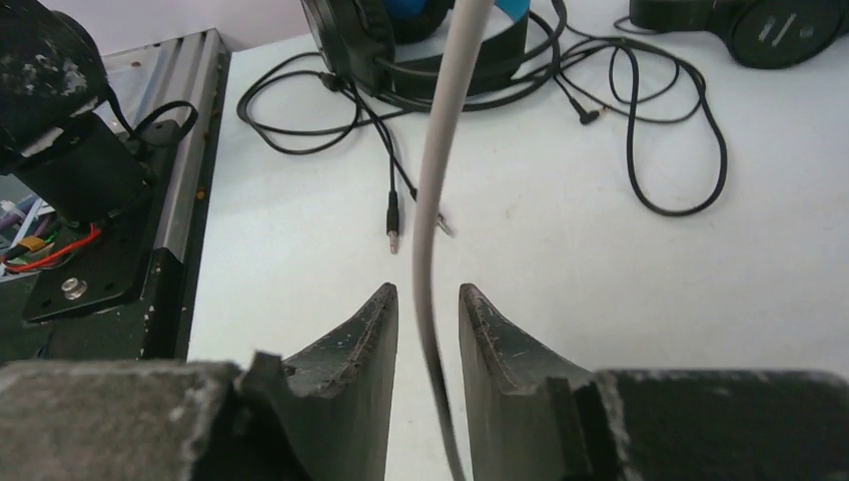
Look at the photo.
From the camera's perspective, is 'to the left of the slim black headphones near (357,34)' a wrong description of where the bulkier black headset near (776,32) is?
Answer:
yes
Hand placement for shoving the bulkier black headset near (776,32) toward the gripper: left or right side of it, from the camera's view?
Answer:
right
After a vertical cut through the gripper's center, which piece, right or left, should I keep to get rid of the slim black headphones near (357,34)?
Answer:
right
